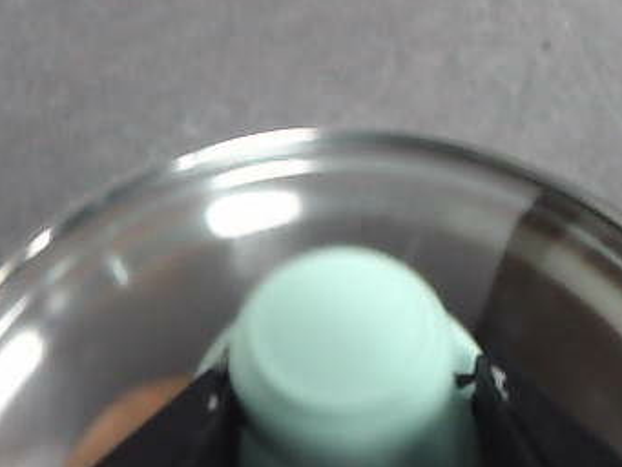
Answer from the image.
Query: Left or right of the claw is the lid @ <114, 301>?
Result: left
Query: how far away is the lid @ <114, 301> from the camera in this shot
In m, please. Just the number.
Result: 0.179
